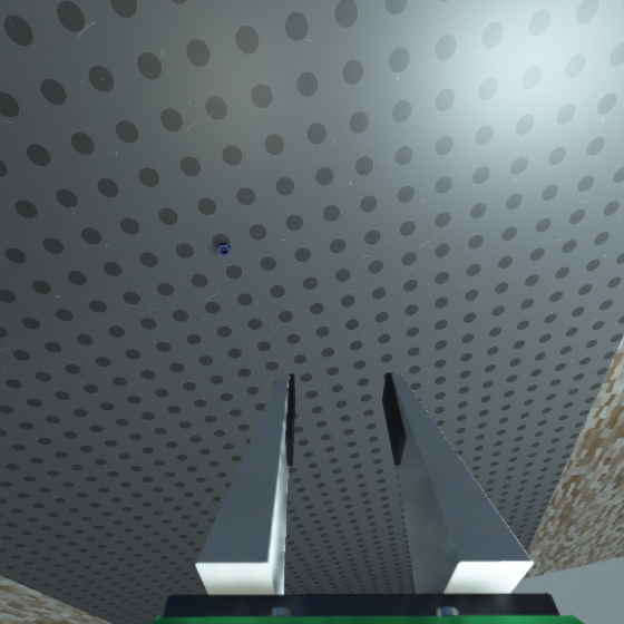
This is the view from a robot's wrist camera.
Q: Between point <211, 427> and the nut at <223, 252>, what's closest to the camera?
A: nut at <223, 252>
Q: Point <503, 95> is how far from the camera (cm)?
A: 26.2
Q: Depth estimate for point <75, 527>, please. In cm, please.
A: 55.0
